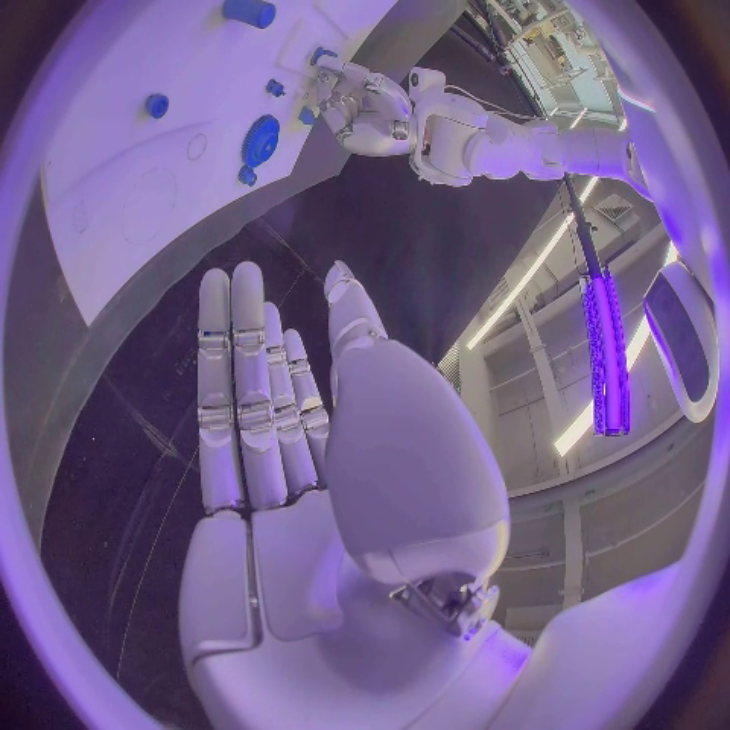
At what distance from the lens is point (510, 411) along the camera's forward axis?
2.338 meters

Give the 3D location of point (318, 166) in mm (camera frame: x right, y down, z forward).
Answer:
(-109, -428, 447)

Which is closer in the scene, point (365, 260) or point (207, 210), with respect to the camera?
point (207, 210)

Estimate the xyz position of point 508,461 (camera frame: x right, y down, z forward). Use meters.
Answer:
(1.912, 0.992, 2.099)

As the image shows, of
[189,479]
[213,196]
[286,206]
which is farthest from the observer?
[286,206]

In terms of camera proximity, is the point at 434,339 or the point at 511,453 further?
the point at 511,453

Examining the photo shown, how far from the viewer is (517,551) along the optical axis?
58.55 inches

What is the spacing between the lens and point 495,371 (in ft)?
8.597

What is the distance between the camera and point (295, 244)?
2.911 ft

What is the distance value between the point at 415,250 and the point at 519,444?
8.055 ft

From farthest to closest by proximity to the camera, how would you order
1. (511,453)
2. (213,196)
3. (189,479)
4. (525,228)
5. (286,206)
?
(511,453)
(525,228)
(286,206)
(189,479)
(213,196)

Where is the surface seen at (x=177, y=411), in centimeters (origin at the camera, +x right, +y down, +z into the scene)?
(-59.5, 12.2, 50.7)

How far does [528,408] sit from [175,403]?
10.984 feet

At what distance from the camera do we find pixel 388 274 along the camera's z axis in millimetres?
1062

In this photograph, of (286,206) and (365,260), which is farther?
(365,260)

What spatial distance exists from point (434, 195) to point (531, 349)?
2.096m

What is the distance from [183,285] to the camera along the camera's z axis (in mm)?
569

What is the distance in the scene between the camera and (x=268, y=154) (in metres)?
0.201

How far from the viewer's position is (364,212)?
0.874 metres

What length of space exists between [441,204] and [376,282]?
49.1 centimetres

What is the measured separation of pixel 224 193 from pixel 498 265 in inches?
57.18

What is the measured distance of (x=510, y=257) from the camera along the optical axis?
107.0cm

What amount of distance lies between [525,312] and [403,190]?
95.62 inches
